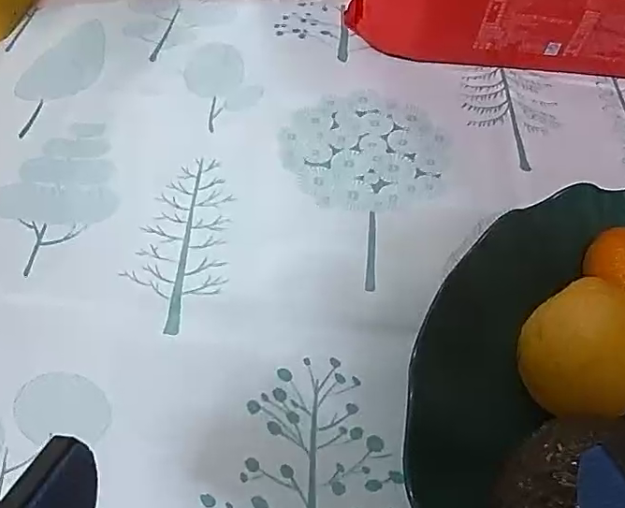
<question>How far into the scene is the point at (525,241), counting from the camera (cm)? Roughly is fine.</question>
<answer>I'd estimate 23 cm.</answer>
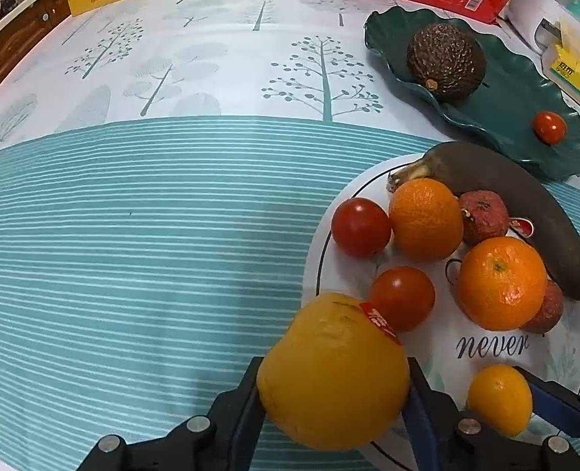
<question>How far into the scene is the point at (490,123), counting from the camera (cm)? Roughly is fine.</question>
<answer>I'd estimate 20 cm.</answer>
